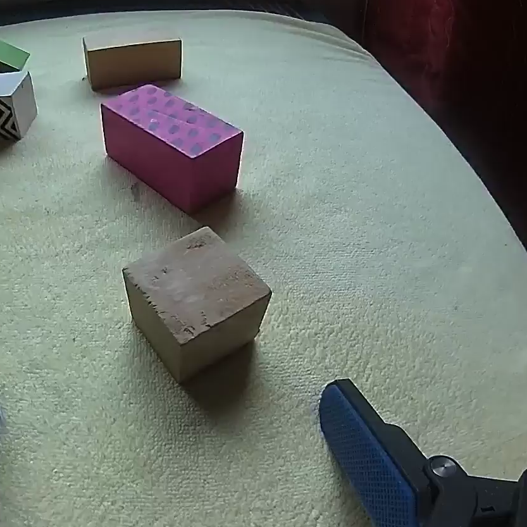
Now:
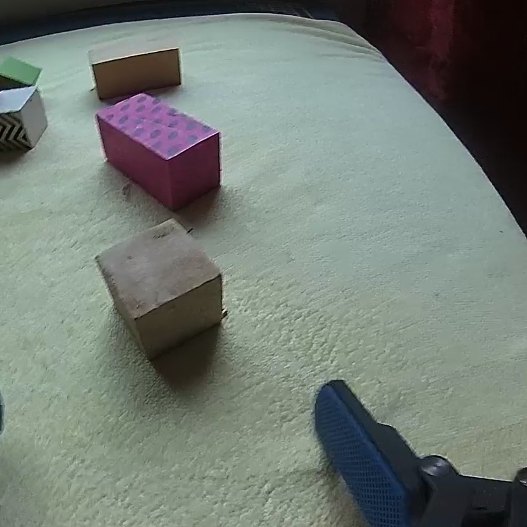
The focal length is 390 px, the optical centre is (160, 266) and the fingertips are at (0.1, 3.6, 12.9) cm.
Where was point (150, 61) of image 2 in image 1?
[152, 51]
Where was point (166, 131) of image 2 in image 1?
[185, 127]
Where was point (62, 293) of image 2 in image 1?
[70, 307]
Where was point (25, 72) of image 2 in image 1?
[13, 56]
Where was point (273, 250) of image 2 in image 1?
[298, 261]
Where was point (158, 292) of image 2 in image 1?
[204, 312]
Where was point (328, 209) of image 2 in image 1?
[340, 220]
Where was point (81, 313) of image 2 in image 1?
[95, 330]
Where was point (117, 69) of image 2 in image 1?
[115, 57]
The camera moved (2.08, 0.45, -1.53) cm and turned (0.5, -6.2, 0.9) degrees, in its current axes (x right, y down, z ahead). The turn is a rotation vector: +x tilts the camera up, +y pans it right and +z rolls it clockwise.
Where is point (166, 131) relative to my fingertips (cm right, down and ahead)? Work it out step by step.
In image 1: (185, 127)
Lens distortion: small
Corrected for the turn = (185, 127) rotated by (-0.5, 6.2, -0.9) degrees = (225, 128)
Shift in x = 225 - 166 = 59 px
Pixels from centre = 225 - 160 = 65 px
Depth = (focal length * move right - pixels from centre * move ahead) / shift = (390 * 2.08 - 65 * (-1.53)) / 59 = (811.2 - (-99.45)) / 59 = 910.65 / 59 = 15.4 cm
Right of the camera: about 0.3 cm
Down from the camera: about -5.6 cm
Offset = (right, down, depth) - fingertips = (0.3, -5.6, 15.4) - (0.1, 3.6, 12.9) = (0.2, -9.2, 2.5) cm
Between the fingers? no
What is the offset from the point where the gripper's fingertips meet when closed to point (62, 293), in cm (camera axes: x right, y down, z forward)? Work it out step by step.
In image 1: (70, 307)
Lens distortion: small
Corrected for the turn = (70, 307) rotated by (-0.5, 6.2, -0.9) degrees = (114, 311)
Shift in x = 114 - 62 = 52 px
Pixels from centre = 114 - 160 = -46 px
Depth = (focal length * move right - pixels from centre * move ahead) / shift = (390 * 2.08 - (-46) * (-1.53)) / 52 = (811.2 - 70.38) / 52 = 740.82 / 52 = 14.2 cm
Right of the camera = (x - centre x) * depth / focal length = (62 - 160) * 14.2 / 390 = -3.6 cm
Down from the camera = (y - centre y) * depth / focal length = (293 - 266) * 14.2 / 390 = 1.0 cm
Offset = (right, down, depth) - fingertips = (-3.6, 1.0, 14.2) - (0.1, 3.6, 12.9) = (-3.7, -2.6, 1.3) cm
Between the fingers? no
